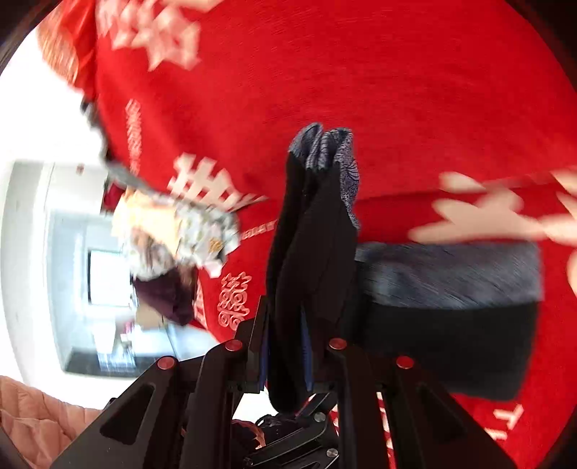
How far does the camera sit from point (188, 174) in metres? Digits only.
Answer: 0.527
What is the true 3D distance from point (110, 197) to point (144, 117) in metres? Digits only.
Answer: 0.694
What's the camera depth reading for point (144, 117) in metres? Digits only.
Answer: 0.325
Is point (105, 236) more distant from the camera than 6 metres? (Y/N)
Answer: N
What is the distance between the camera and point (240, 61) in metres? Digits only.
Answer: 0.178
